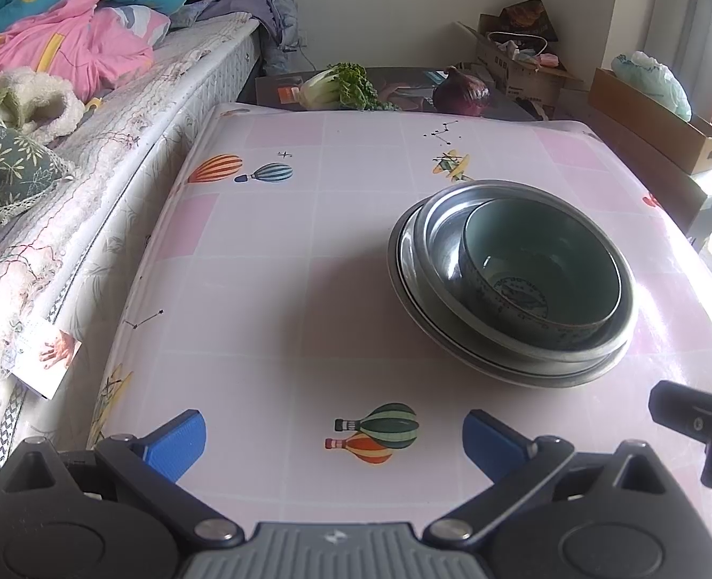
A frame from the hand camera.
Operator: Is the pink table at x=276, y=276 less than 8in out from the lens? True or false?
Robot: False.
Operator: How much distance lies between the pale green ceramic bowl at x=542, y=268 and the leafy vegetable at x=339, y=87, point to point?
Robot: 18.4in.
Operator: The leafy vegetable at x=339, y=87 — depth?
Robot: 23.2in.
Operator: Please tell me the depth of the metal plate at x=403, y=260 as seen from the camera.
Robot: 10.6in.
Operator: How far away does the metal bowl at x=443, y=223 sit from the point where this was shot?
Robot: 10.8in.
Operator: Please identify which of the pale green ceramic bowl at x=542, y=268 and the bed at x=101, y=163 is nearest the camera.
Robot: The pale green ceramic bowl.
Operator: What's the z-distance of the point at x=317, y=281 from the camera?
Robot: 12.3in.
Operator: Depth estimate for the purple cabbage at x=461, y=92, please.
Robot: 23.8in.
